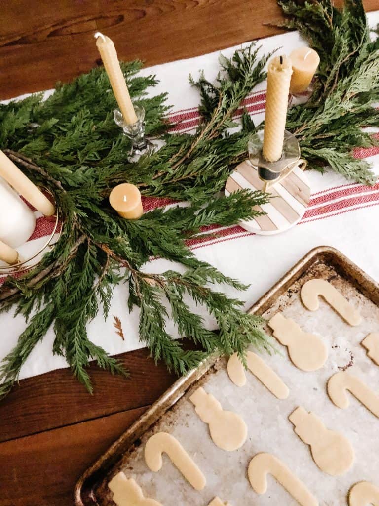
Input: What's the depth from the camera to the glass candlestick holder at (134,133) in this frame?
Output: That's 70.6 cm.
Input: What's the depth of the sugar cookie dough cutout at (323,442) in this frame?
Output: That's 63.1 cm.
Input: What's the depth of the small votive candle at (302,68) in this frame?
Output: That's 71.8 cm.
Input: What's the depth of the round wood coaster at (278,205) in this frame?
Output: That's 71.1 cm.
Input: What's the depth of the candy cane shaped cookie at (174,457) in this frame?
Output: That's 63.7 cm.
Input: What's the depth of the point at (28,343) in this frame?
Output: That's 68.1 cm.
